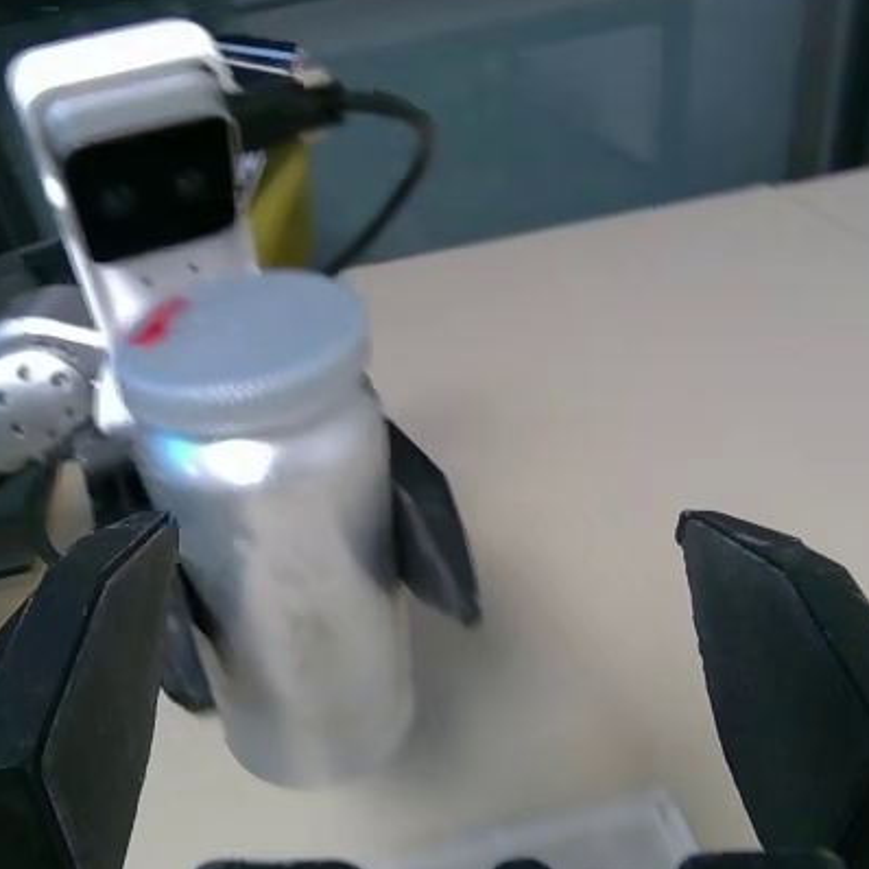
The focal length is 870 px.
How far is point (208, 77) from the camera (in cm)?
20.7
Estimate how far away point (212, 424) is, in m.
0.160
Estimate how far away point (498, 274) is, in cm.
68.1
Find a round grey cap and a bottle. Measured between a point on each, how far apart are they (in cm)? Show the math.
Round grey cap: pixel (254, 352), depth ≈ 16.5 cm
Bottle: pixel (250, 396), depth ≈ 15.7 cm
Gap across the image ≈ 0.9 cm
Depth gap = 16.5 - 15.7 = 0.8 cm
Total distance = √(gap across the image² + depth gap²) = √(0.9² + 0.8²) = 1.2 cm
